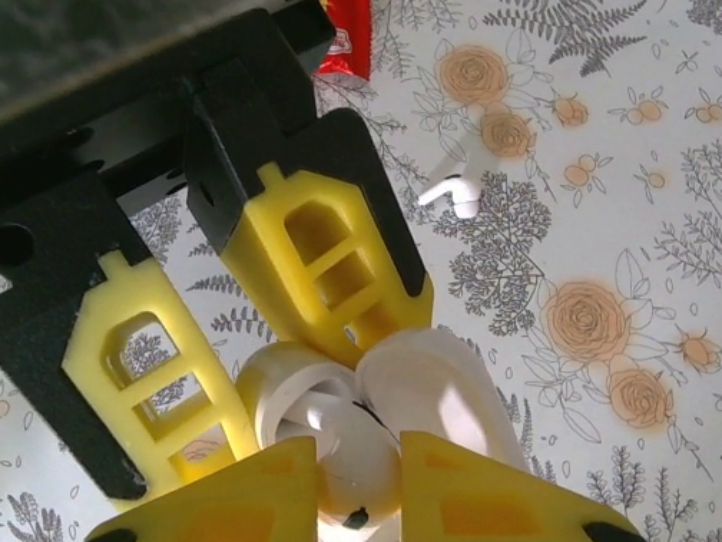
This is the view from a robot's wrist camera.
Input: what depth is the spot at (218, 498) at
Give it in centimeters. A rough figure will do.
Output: I'd say 7 centimeters.
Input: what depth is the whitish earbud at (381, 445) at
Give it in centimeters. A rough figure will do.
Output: I'd say 9 centimeters.
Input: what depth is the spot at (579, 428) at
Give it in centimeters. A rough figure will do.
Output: I'd say 26 centimeters.
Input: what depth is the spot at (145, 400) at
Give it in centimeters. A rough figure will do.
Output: I'd say 9 centimeters.
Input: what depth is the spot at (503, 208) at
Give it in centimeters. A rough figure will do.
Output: I'd say 29 centimeters.
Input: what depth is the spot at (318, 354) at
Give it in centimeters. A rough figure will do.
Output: I'd say 10 centimeters.
